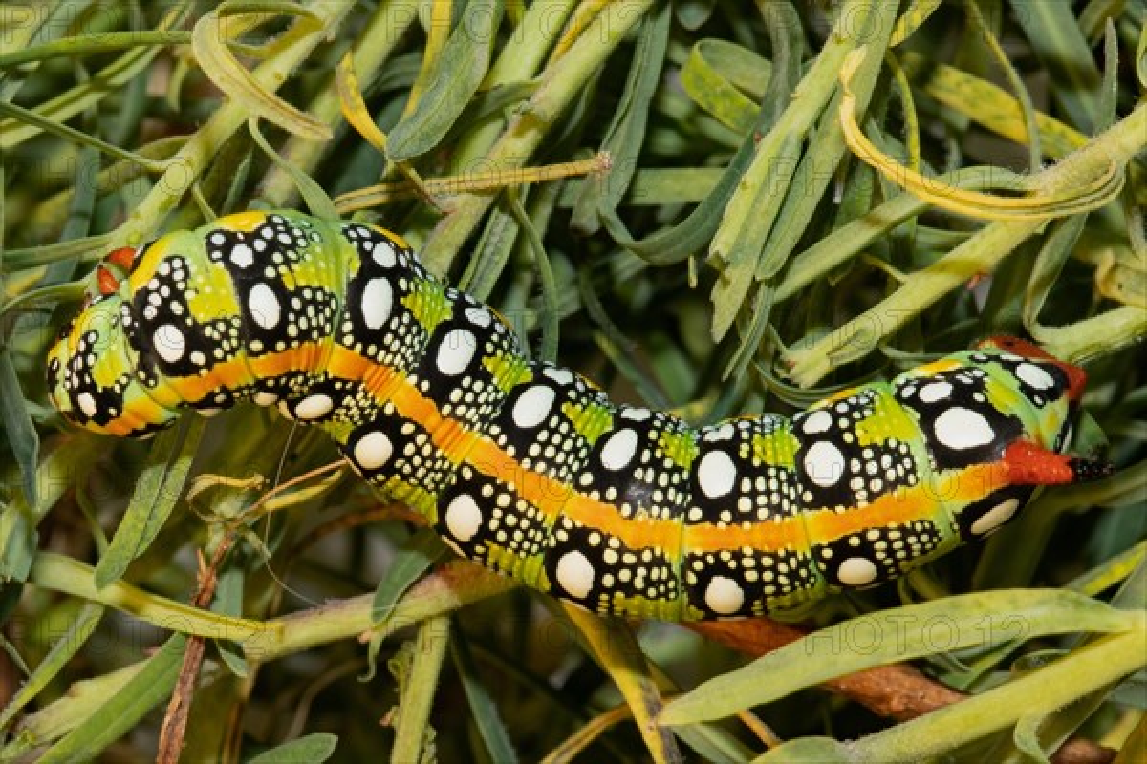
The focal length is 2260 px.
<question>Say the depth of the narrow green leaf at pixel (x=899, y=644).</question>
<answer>About 154 mm.</answer>
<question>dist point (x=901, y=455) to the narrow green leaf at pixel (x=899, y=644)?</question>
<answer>Around 16 mm.</answer>
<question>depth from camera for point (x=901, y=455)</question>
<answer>Approximately 163 mm.</answer>
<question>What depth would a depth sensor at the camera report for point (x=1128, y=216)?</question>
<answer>Roughly 166 mm.</answer>
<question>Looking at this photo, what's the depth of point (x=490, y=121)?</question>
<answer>Somewhere near 170 mm.</answer>
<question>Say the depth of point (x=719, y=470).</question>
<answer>Its depth is about 166 mm.</answer>
